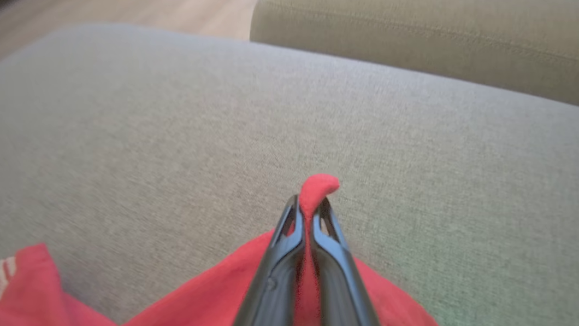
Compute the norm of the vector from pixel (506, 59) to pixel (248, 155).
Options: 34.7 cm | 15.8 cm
34.7 cm
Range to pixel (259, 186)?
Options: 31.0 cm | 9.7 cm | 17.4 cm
17.4 cm
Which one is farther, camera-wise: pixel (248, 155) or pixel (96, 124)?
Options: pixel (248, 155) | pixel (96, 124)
pixel (96, 124)
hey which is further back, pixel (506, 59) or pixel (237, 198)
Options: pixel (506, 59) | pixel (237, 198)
pixel (506, 59)
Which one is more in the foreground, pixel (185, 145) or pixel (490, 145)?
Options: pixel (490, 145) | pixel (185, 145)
pixel (490, 145)
